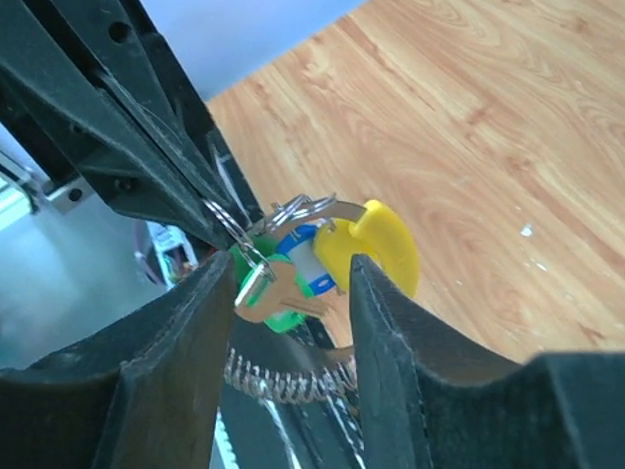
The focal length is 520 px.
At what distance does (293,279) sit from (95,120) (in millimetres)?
85

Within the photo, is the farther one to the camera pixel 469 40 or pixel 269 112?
pixel 269 112

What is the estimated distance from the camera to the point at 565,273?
0.488 metres

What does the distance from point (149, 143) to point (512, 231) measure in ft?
1.446

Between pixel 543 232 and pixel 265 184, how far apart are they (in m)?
0.341

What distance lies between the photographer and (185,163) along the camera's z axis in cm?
16.9

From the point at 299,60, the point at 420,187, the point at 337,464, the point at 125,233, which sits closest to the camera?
the point at 337,464

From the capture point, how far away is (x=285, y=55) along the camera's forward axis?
2.648 ft

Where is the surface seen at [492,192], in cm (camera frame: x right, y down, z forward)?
(19.5, -4.6, 55.8)

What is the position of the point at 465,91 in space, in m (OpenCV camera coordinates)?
(0.193, -0.181, 0.641)

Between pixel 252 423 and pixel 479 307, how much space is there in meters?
0.249

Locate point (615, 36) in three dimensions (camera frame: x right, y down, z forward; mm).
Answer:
(364, -237, 602)

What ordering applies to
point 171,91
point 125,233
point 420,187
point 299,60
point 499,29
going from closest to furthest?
point 171,91
point 420,187
point 499,29
point 125,233
point 299,60

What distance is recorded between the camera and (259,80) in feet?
2.622

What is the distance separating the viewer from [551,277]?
491mm

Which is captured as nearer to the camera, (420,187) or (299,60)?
(420,187)

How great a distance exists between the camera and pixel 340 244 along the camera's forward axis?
0.596 feet

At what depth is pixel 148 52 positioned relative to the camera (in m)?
0.203

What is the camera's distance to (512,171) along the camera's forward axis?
22.14 inches

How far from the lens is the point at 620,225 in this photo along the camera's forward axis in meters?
0.491

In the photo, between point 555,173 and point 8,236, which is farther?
point 8,236

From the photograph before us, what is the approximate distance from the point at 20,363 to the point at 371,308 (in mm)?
703

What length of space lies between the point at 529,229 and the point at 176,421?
498 mm
